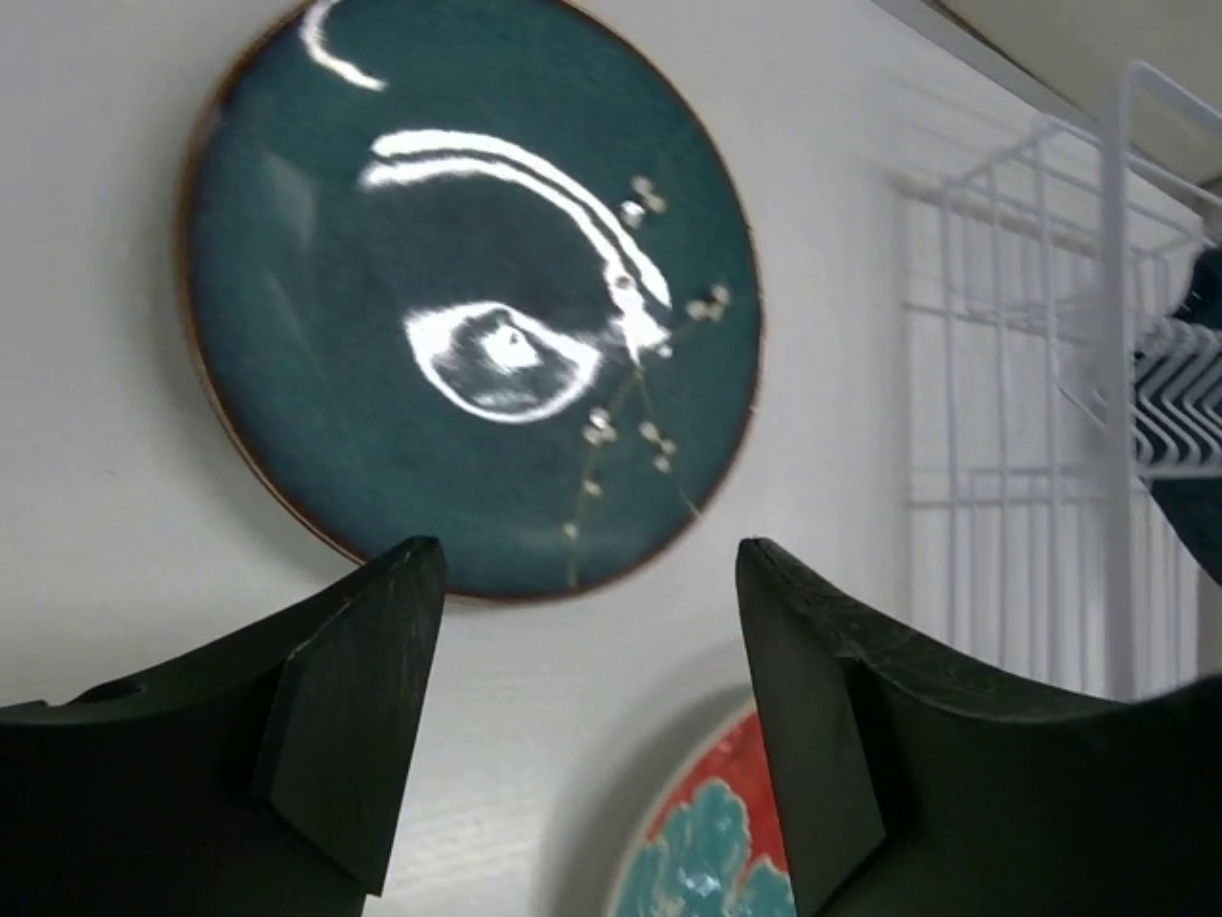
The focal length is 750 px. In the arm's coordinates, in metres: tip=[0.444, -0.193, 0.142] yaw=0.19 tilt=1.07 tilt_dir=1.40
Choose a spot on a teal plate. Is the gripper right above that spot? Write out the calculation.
Teal plate: at (468, 258)
Where the gripper would land: (397, 541)
Offset right in the picture: about 0.020 m
Offset up in the picture: about 0.100 m
Picture right, in the arm's axes = (cos(yaw), sin(yaw)) = (cos(0.19), sin(0.19)) = (0.982, 0.189)
Picture up, in the arm's axes = (-sin(yaw), cos(yaw)) = (-0.189, 0.982)
Move = offset right * picture right + offset up * picture up = 0.020 * (0.982, 0.189) + 0.100 * (-0.189, 0.982) = (0.001, 0.102) m
Goal = tip + move = (0.444, -0.193) + (0.001, 0.102) = (0.445, -0.091) m
Distance to move = sqrt(0.001^2 + 0.102^2) = 0.102 m
Lined up (within 0.02 m)? 0.102 >= 0.02, so no
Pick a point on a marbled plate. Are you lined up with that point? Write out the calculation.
Marbled plate: at (707, 854)
Where the gripper would land: (397, 541)
Offset right in the picture: about 0.132 m
Offset up in the picture: about -0.135 m
Picture right, in the arm's axes = (cos(yaw), sin(yaw)) = (cos(0.19), sin(0.19)) = (0.982, 0.189)
Picture up, in the arm's axes = (-sin(yaw), cos(yaw)) = (-0.189, 0.982)
Move = offset right * picture right + offset up * picture up = 0.132 * (0.982, 0.189) + (-0.135) * (-0.189, 0.982) = (0.155, -0.108) m
Goal = tip + move = (0.444, -0.193) + (0.155, -0.108) = (0.599, -0.301) m
Distance to move = sqrt(0.155^2 + (-0.108)^2) = 0.189 m
Lined up (within 0.02 m)? 0.189 >= 0.02, so no
